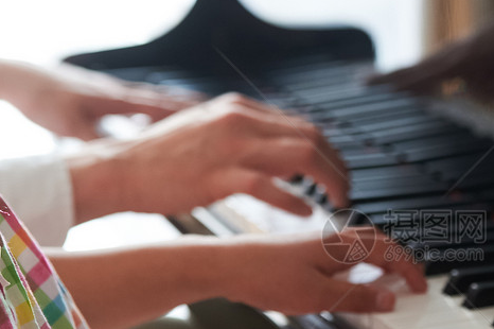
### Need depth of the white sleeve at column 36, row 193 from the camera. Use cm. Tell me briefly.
About 90.8 cm from the camera.

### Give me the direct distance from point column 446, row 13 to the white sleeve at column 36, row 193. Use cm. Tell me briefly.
Around 28.4 cm, point to point.

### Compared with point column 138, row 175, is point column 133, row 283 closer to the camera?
yes

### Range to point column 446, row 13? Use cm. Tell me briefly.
Roughly 88.1 cm.

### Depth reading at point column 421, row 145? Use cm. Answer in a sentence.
It's roughly 91.9 cm from the lens.

